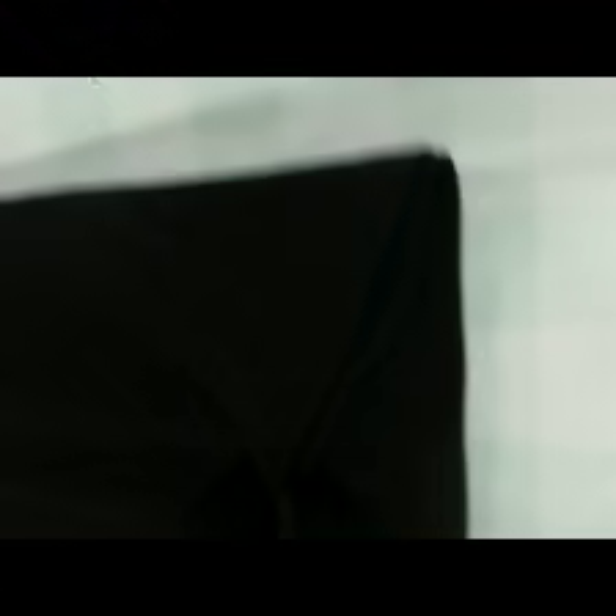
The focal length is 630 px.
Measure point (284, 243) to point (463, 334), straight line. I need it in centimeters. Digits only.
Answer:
7.1
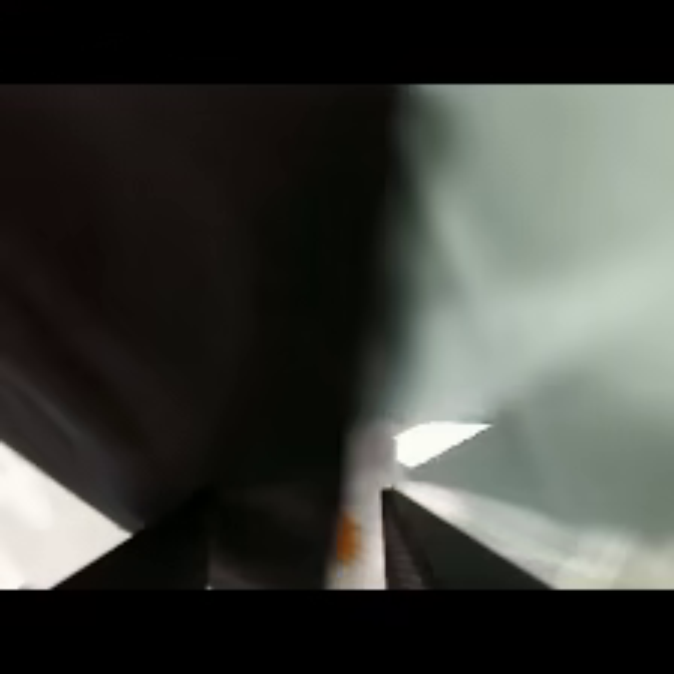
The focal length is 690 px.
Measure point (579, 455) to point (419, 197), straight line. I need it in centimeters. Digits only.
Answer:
5.8
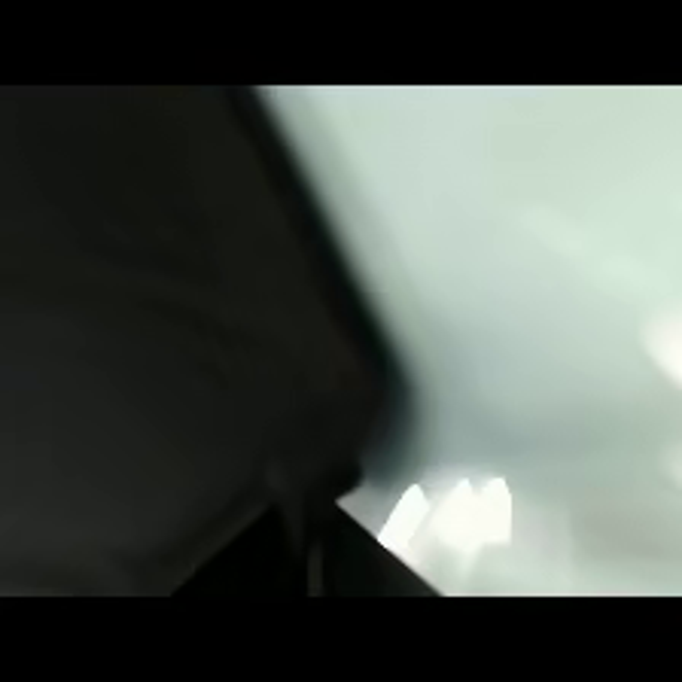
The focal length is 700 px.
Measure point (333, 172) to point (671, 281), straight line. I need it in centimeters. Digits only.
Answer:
6.2
